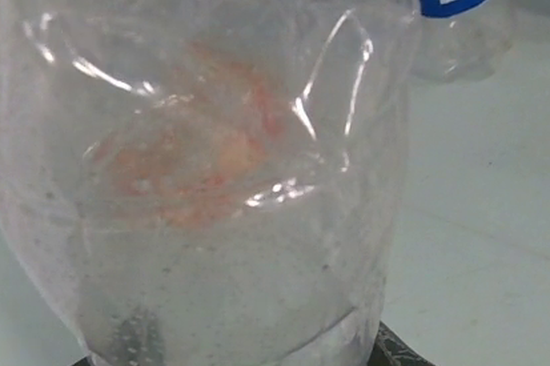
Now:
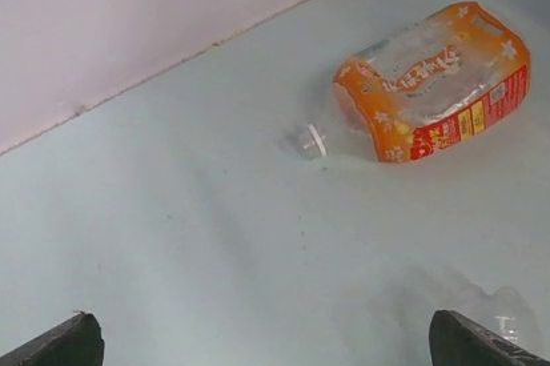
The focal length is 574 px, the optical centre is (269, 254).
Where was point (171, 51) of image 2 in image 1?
out of view
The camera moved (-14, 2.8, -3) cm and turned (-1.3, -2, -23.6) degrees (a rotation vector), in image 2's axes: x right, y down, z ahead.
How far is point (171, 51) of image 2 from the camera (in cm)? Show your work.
Same point in image 1: out of view, so can't triangulate
Depth ≈ 66.4 cm
